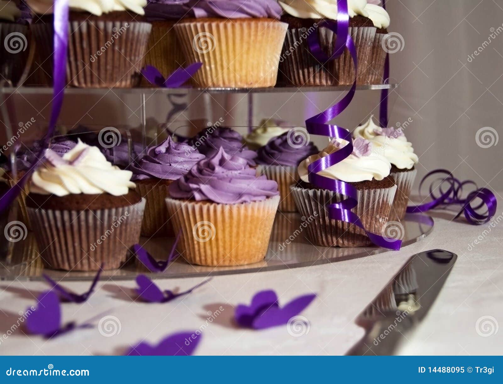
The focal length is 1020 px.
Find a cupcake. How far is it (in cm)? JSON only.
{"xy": [84, 211], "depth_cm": 60.0}
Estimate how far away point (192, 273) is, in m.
0.610
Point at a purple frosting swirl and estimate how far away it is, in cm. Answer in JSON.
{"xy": [223, 181], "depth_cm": 62.1}
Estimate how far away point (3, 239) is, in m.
0.662
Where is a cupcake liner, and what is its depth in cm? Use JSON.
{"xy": [87, 236], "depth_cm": 60.9}
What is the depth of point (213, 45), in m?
0.644
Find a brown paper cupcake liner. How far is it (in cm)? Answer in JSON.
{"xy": [98, 52], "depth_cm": 61.7}
